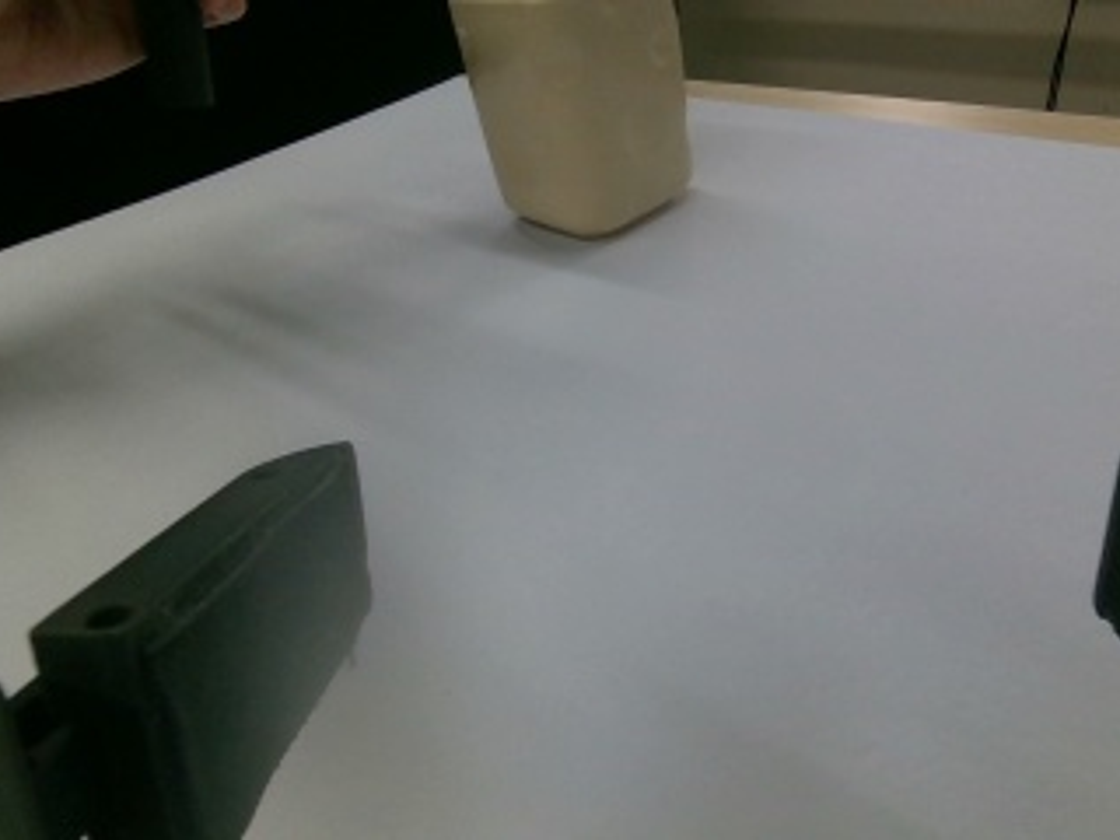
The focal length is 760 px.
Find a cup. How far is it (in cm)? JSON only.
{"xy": [575, 113], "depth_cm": 33.3}
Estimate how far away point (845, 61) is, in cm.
148.9
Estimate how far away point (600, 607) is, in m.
0.20
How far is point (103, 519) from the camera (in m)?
0.26
